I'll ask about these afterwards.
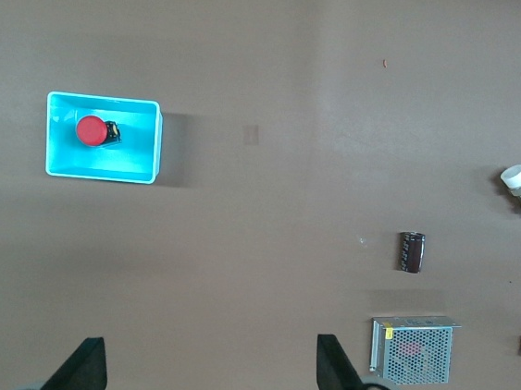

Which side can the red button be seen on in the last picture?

left

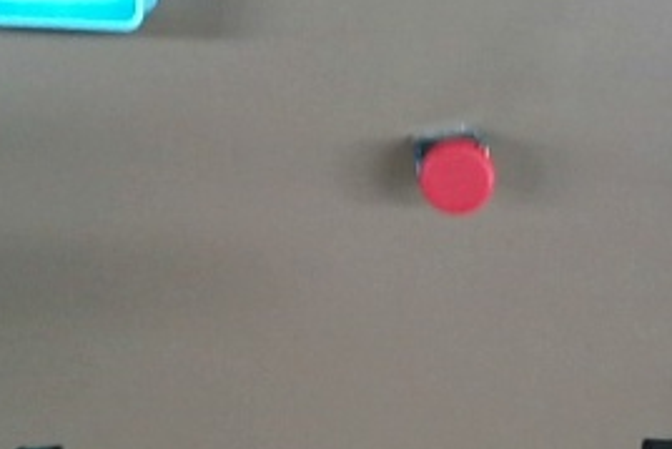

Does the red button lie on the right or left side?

right

